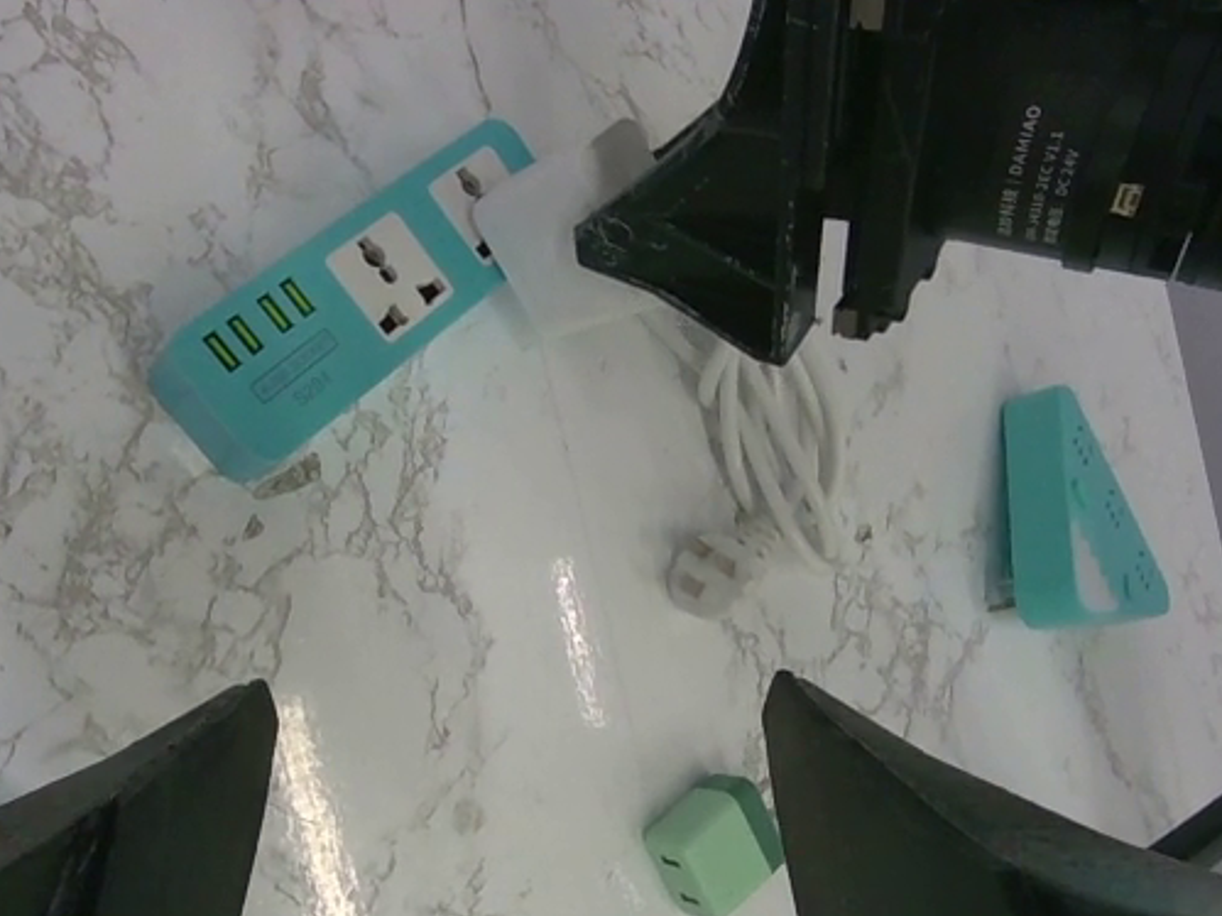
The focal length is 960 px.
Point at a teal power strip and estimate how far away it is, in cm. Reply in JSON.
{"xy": [258, 373], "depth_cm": 29.2}
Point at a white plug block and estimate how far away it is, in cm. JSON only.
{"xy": [530, 214], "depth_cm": 30.7}
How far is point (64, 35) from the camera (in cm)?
30.1
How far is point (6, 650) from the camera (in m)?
0.277
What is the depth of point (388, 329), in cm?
31.6
